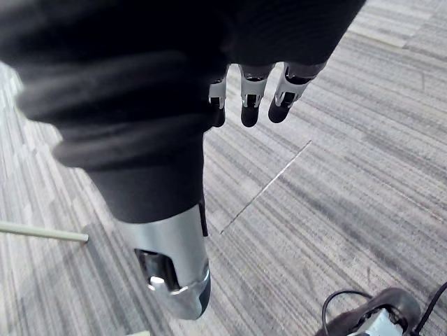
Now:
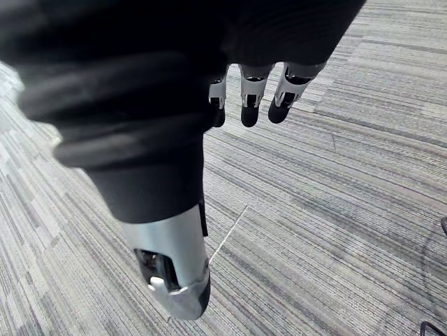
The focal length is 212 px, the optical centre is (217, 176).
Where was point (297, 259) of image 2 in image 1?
[360, 194]
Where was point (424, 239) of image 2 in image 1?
out of view
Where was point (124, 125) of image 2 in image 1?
on the gripper
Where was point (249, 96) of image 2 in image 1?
on the gripper
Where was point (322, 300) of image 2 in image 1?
[382, 232]
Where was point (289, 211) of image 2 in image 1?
[359, 149]
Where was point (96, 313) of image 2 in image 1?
hidden
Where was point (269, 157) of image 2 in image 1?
[343, 93]
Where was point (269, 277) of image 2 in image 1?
[326, 207]
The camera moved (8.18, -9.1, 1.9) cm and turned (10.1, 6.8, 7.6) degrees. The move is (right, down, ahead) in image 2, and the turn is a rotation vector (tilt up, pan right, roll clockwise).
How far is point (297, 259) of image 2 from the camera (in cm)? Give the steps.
Match in image 1: (360, 194)
Lens distortion: small
Corrected for the turn = (360, 194) rotated by (-10.1, -6.8, -7.6) degrees = (332, 213)
Parallax in y = 213 - 259 = -46 px
Pixels from centre = 213 - 176 = 37 px
Depth = (focal length × move down - pixels from centre × move ahead) / parallax = (212 × (-9.1) - 37 × 1.9) / (-46) = (-1929.2 - 70.3) / (-46) = -1999.5 / (-46) = 43.5 cm
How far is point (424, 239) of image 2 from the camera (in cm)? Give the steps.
Match in image 1: out of view, so can't triangulate
Depth by eye ≈ 37.7 cm
